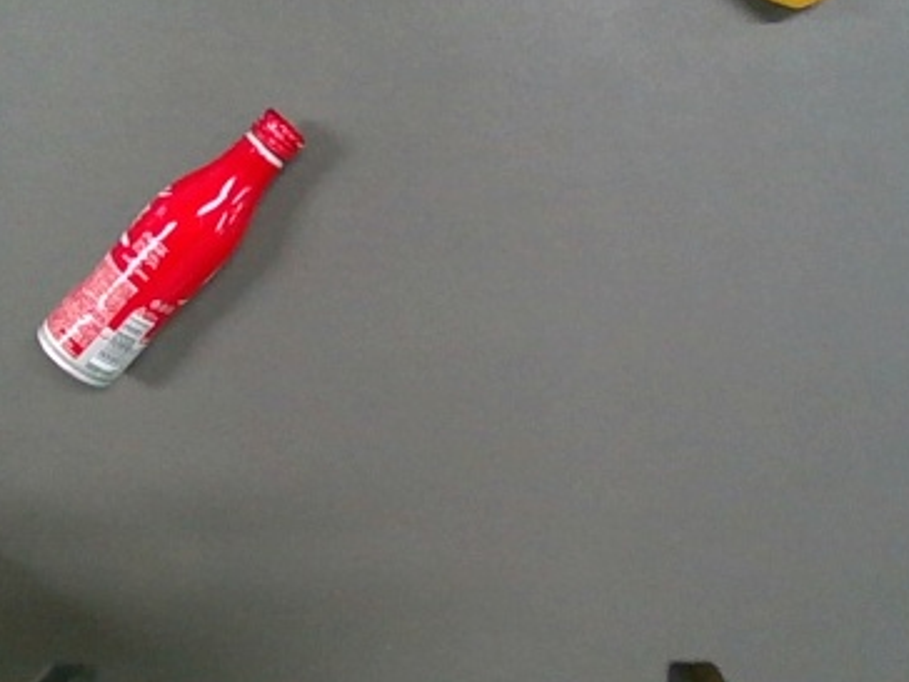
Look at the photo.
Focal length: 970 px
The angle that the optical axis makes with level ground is 82°.
